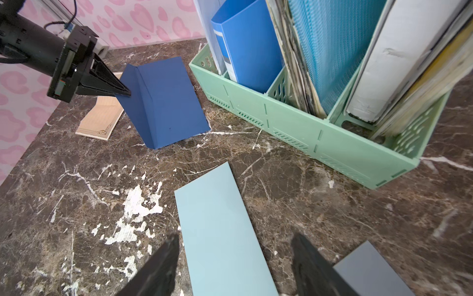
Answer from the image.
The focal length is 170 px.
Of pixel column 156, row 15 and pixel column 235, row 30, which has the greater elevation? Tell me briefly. Pixel column 235, row 30 is higher.
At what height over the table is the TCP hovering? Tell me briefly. I'd estimate 16.2cm.
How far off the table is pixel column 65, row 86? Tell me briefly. It's 15.1cm up.
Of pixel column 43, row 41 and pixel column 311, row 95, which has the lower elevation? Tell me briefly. It's pixel column 311, row 95.
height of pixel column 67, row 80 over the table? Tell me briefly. It's 15.6cm up.
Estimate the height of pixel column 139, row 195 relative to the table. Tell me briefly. Its height is 0.0cm.
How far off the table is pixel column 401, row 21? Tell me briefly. Its height is 14.2cm.
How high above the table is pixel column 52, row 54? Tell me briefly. It's 18.4cm up.
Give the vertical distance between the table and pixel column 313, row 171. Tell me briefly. It's 0.0cm up.
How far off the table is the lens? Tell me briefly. The camera is at 26.6cm.
